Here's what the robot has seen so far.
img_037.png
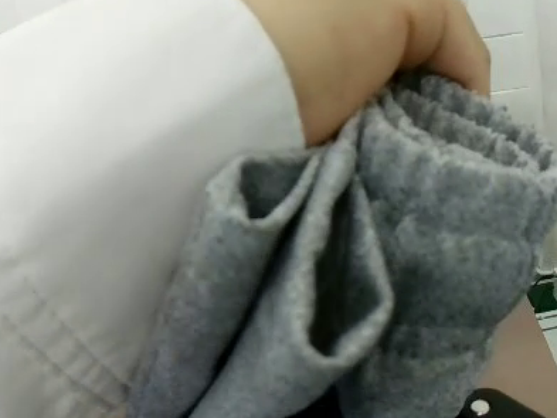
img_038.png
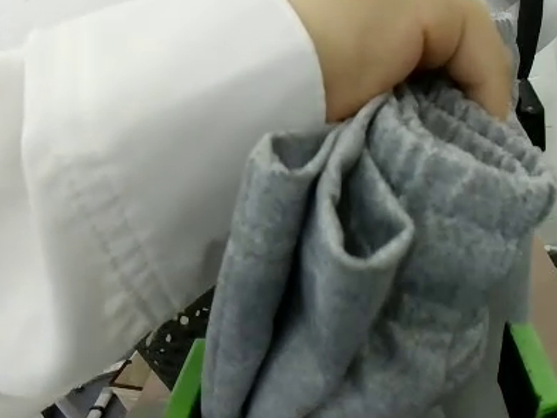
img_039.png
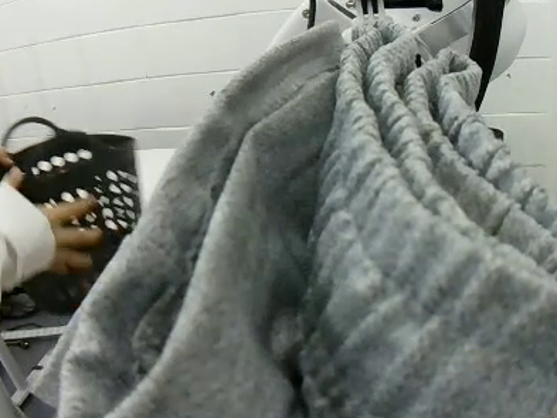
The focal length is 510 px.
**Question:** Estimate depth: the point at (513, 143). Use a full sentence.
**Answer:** By my estimate, the point at (513, 143) is 157 centimeters from the camera.

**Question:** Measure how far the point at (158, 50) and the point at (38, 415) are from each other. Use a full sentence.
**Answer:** The point at (38, 415) lies at a distance from the point at (158, 50) of about 143 centimeters.

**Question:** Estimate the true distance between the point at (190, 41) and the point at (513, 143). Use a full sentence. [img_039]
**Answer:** The segment joining the point at (190, 41) and the point at (513, 143) has a length of 114 centimeters.

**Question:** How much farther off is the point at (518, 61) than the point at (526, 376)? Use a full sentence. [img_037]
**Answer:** The point at (518, 61) sits deeper in the scene than the point at (526, 376), by 97 centimeters.

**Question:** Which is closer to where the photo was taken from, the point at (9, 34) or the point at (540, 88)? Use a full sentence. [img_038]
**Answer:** Comparing the point at (9, 34) with the point at (540, 88), the nearer to the camera is the point at (540, 88).

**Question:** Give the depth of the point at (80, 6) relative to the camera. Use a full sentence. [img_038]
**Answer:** From the lens, the point at (80, 6) is about 167 centimeters away.

